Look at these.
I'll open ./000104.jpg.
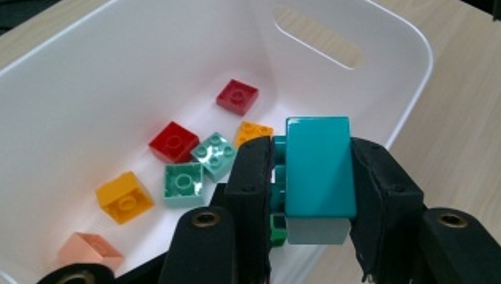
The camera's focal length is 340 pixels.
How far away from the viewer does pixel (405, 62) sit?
8.9 inches from the camera.
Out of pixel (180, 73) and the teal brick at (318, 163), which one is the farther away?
The farther one is pixel (180, 73).
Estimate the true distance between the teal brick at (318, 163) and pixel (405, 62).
That's roughly 6.8 inches.
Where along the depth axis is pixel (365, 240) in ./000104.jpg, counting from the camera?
The camera is 3.0 inches from pixel (365, 240) in ./000104.jpg.
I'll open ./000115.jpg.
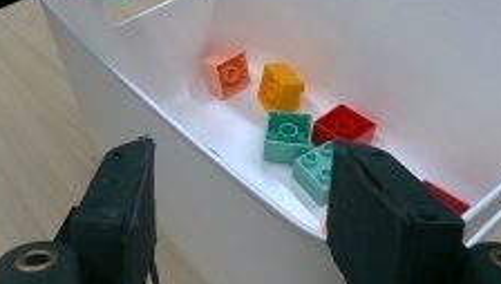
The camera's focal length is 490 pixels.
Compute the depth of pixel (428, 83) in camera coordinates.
About 12.2 inches from the camera.
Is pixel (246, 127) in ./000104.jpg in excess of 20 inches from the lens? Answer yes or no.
no
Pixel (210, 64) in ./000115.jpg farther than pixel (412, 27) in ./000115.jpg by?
That's about 3.2 inches.
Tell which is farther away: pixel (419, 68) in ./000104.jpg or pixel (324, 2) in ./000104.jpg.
Pixel (324, 2) in ./000104.jpg sits farther back.
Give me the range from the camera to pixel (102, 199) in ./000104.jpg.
Depth: 10.7 inches.
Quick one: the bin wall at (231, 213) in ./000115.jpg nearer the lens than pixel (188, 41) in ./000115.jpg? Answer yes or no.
yes
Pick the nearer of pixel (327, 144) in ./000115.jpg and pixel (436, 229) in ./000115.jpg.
It's pixel (436, 229) in ./000115.jpg.
